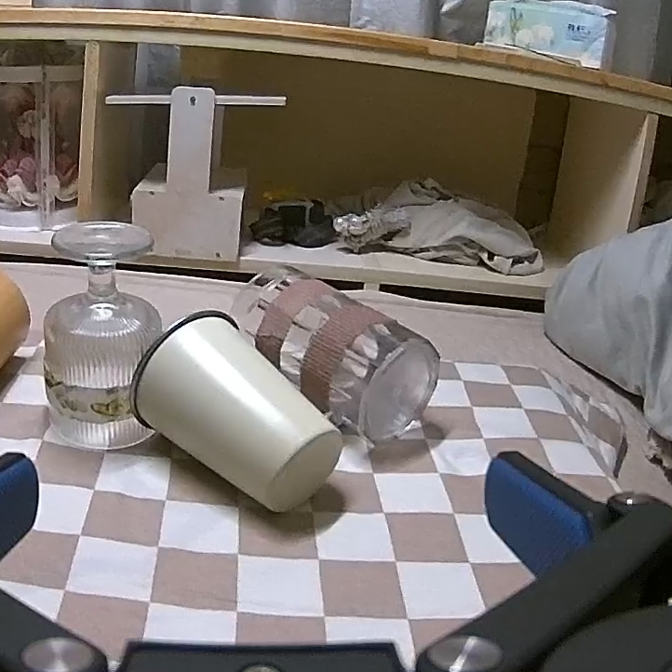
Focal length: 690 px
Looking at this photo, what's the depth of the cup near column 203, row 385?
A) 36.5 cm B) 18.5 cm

A) 36.5 cm

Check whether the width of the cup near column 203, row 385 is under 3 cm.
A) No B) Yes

A) No

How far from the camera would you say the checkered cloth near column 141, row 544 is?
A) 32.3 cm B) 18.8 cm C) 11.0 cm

A) 32.3 cm

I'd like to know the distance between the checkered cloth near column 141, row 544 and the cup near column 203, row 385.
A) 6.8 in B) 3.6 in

B) 3.6 in

